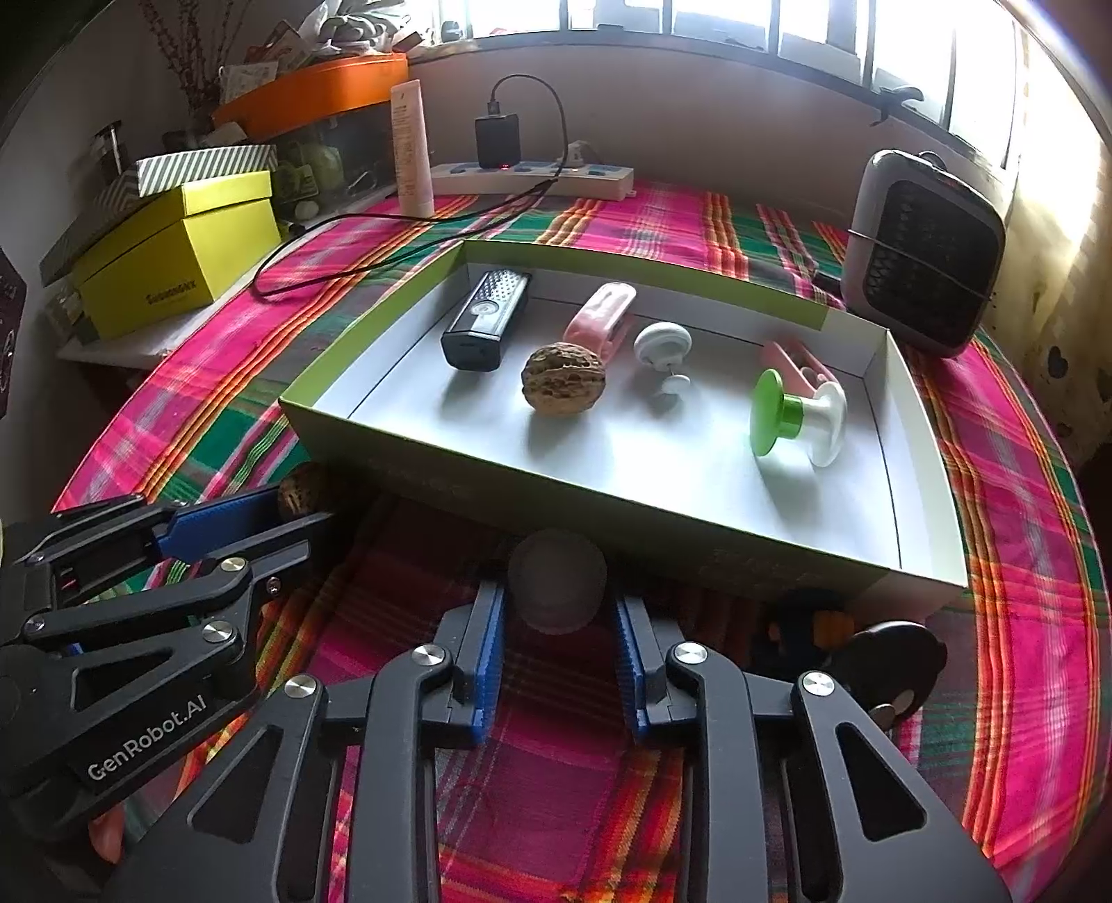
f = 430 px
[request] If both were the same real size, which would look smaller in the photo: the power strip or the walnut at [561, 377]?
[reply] The power strip
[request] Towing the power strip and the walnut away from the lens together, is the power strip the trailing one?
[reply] No
